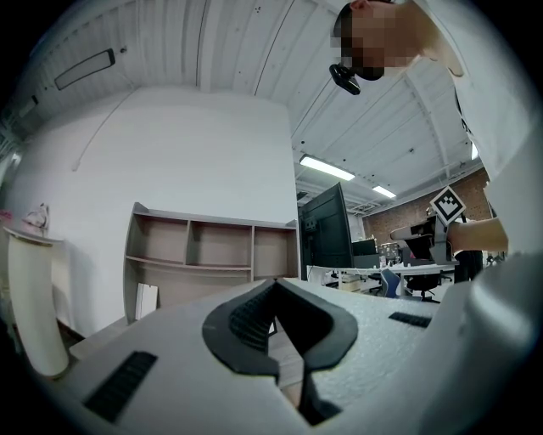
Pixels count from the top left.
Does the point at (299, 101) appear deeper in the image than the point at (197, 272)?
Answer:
Yes.
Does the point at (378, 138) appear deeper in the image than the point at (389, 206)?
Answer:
No.
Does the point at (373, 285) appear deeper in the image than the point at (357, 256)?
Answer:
Yes.
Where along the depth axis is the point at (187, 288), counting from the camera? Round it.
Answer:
Close to 2 ft.
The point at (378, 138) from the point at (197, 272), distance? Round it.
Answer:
The distance is about 10 ft.
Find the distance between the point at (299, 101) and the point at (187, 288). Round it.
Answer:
My estimate is 7 ft.
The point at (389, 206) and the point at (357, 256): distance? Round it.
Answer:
About 12 ft, straight-line.
